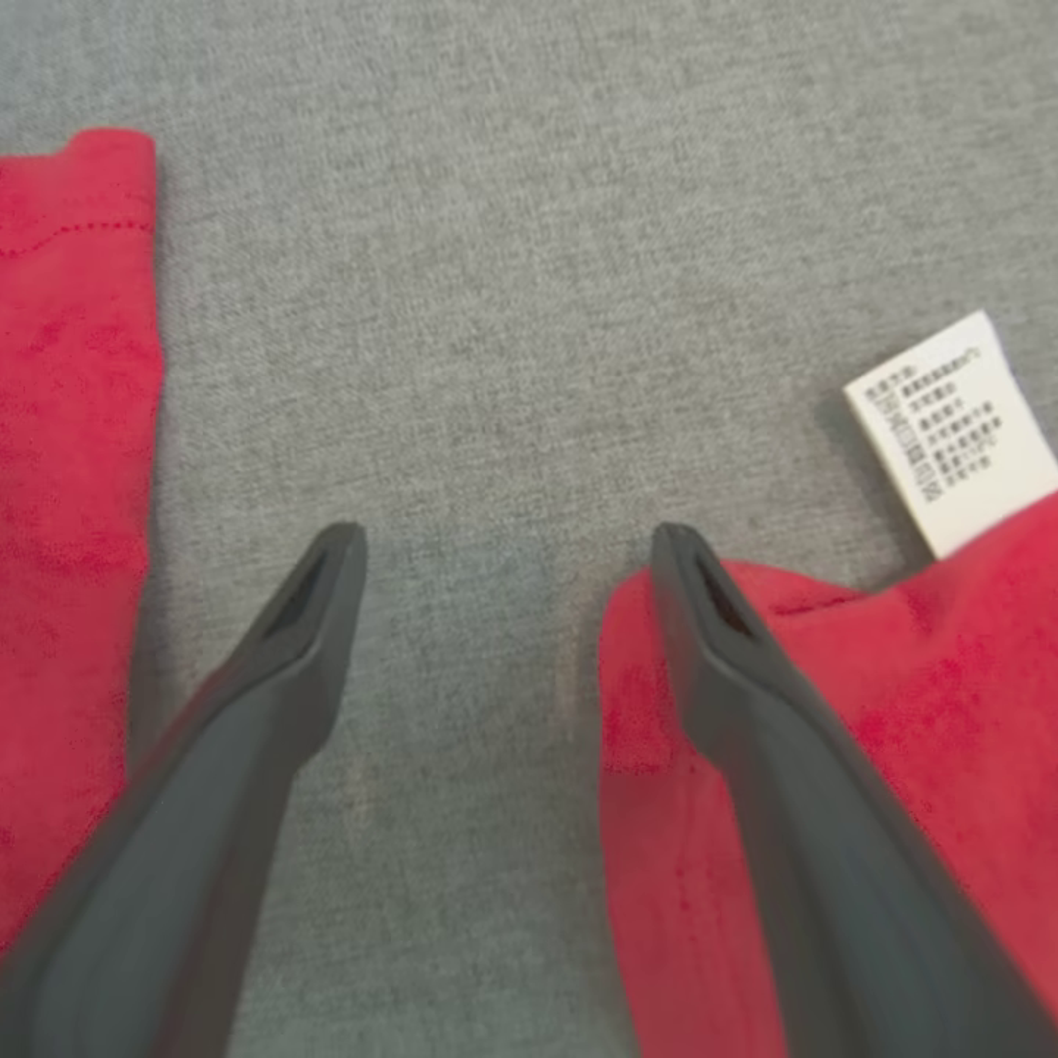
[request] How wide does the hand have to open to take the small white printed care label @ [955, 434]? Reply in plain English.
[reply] Edge to edge, the small white printed care label @ [955, 434] spans 26 millimeters.
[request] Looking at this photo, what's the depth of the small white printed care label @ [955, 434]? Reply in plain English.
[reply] The image puts the small white printed care label @ [955, 434] at a depth of 113 millimeters.
